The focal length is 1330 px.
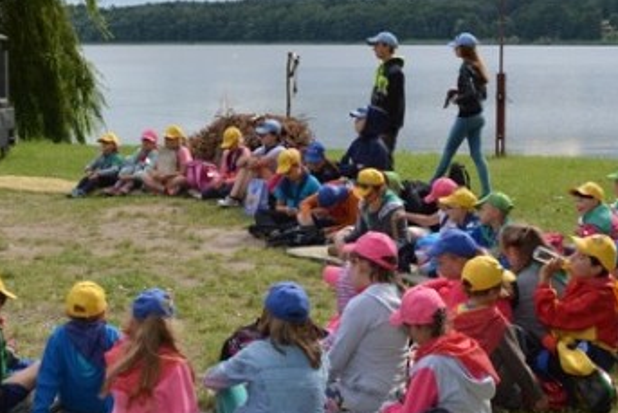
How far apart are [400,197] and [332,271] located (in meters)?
3.75

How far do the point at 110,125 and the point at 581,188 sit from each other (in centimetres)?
3168

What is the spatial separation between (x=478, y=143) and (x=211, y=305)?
5.66m

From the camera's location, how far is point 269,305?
5658mm

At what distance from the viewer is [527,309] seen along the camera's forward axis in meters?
7.40

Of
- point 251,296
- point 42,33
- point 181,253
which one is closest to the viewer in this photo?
point 251,296

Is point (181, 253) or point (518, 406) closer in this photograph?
point (518, 406)

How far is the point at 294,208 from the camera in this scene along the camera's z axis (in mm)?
12316

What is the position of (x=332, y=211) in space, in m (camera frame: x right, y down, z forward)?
(0.20, 0.05, 11.93)

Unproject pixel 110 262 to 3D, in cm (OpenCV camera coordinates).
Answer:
(-164, 46, 1093)

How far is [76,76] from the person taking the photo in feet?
73.8

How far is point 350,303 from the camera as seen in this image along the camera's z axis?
21.6ft

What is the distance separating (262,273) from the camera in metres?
10.4

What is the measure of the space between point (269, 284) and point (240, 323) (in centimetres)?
123

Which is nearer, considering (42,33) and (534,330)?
(534,330)

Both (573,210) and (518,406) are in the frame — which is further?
(573,210)

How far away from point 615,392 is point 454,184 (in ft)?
15.2

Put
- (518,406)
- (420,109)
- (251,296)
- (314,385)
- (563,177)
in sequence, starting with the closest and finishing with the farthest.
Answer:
(314,385) → (518,406) → (251,296) → (563,177) → (420,109)

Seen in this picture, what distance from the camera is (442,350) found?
5.68 m

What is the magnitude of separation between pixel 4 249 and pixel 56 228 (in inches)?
53.6

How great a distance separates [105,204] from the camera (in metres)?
14.4

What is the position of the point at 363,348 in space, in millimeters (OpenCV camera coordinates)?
(258, 692, 6531)

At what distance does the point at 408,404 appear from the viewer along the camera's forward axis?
574 centimetres
